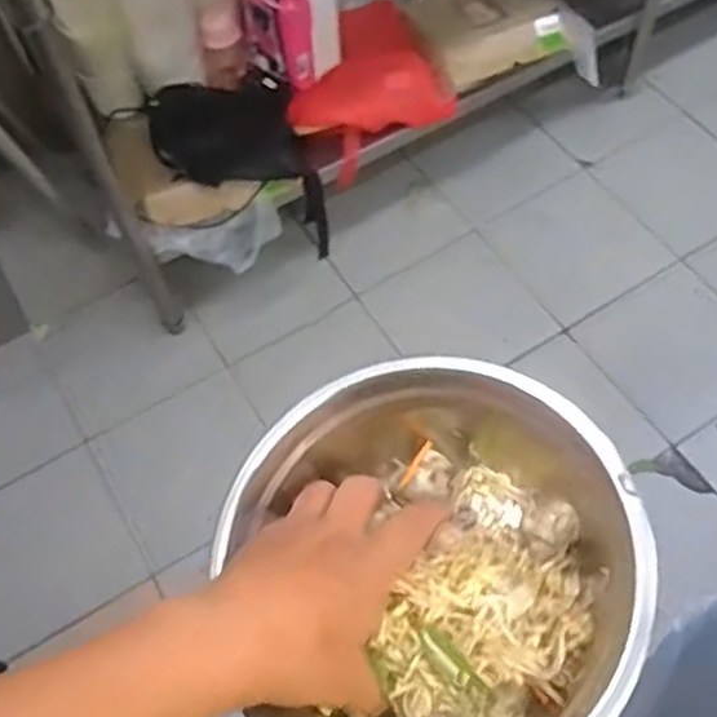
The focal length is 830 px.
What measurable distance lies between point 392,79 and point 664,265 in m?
0.709

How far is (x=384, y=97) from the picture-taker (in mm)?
1673

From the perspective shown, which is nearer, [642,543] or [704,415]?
[642,543]

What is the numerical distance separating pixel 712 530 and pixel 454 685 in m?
1.206

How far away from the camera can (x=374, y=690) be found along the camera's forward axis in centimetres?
43.6

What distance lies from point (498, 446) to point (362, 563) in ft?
0.867

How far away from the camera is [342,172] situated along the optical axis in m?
1.677

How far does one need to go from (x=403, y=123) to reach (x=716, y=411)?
830 mm

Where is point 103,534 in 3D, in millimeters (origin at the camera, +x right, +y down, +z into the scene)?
(-476, 328, 1565)

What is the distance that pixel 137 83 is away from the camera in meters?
1.747

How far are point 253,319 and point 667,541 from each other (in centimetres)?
92.0

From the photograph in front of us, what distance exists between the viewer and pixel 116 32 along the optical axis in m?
1.645

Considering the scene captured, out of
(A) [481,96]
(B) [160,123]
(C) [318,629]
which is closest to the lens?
(C) [318,629]

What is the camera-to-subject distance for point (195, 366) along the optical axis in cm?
176.7

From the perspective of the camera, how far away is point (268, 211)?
1572mm

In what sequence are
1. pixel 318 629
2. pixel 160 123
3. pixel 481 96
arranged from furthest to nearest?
1. pixel 481 96
2. pixel 160 123
3. pixel 318 629

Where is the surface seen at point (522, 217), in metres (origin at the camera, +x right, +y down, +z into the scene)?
(0.368, -0.317, 1.867)

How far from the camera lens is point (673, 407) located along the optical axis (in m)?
1.634

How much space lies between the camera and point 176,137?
144.2cm

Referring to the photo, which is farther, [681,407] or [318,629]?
[681,407]

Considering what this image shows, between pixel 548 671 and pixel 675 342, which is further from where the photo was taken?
pixel 675 342

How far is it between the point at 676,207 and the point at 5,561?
1582mm

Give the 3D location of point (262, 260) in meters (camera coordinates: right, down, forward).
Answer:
(-0.200, -0.206, 1.737)
